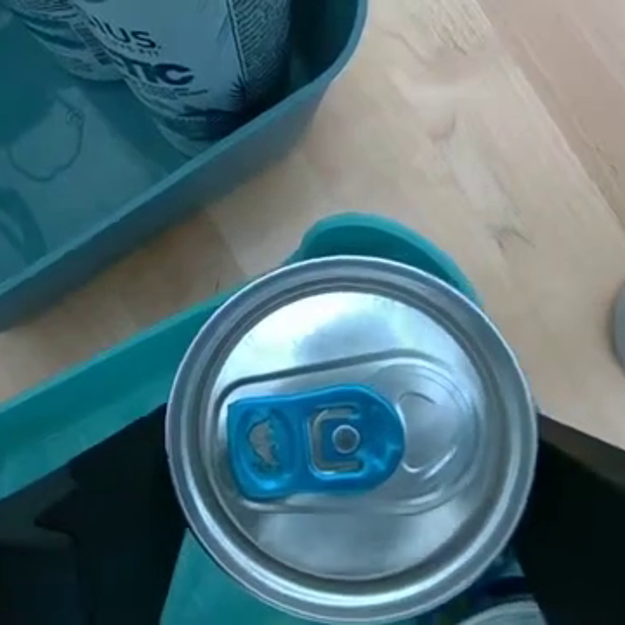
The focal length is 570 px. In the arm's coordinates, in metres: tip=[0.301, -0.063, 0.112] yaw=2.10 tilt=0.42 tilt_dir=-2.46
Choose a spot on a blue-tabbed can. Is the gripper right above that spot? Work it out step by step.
Blue-tabbed can: at (348, 443)
Where the gripper would land: (342, 412)
Error right in the picture ≈ 0.000 m
Error up in the picture ≈ -0.001 m
Picture right, in the arm's axes = (cos(yaw), sin(yaw)) = (cos(2.10), sin(2.10)) = (-0.505, 0.863)
Picture up, in the arm's axes = (-sin(yaw), cos(yaw)) = (-0.863, -0.505)
Move = error right * picture right + error up * picture up = 0.000 * (-0.505, 0.863) + (-0.001) * (-0.863, -0.505) = (0.001, 0.001) m
Target = tip + move = (0.301, -0.063) + (0.001, 0.001) = (0.302, -0.062) m
Distance to move = sqrt(0.001^2 + 0.001^2) = 0.001 m
Lined up (within 0.02 m)? 0.001 < 0.02, so yes
